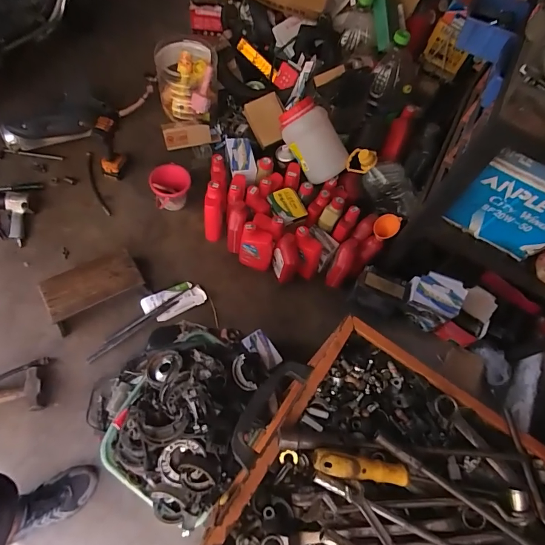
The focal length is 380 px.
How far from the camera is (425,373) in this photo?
54.3cm

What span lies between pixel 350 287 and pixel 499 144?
0.731 m

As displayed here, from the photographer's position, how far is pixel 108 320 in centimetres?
135.6

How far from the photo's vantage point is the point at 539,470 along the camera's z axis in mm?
518

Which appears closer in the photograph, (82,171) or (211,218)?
(211,218)

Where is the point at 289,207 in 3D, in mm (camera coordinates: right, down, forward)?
(64, -243, 1407)

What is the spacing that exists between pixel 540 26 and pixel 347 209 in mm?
783

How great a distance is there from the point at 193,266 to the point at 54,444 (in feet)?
2.414

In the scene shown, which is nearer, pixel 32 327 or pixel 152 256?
pixel 32 327

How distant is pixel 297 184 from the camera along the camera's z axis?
1449 mm

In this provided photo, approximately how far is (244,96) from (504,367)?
62.35 inches

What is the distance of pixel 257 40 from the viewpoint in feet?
5.993

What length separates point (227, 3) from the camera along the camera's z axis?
1897mm

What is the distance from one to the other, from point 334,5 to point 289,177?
96.9cm

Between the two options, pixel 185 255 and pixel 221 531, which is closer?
pixel 221 531

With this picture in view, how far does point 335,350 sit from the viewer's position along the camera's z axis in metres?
0.541

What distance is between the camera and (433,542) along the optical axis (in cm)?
42.6

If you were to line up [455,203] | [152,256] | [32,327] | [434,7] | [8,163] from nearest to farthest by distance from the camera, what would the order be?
[455,203] → [32,327] → [152,256] → [8,163] → [434,7]

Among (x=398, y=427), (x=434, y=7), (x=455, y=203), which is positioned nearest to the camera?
(x=398, y=427)

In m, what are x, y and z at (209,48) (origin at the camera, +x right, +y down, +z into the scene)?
(-0.285, -1.007, 1.696)

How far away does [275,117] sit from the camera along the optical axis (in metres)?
1.538

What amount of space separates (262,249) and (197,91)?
87.9 cm

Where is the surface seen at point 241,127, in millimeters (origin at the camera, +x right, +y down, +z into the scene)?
(-147, -684, 1777)
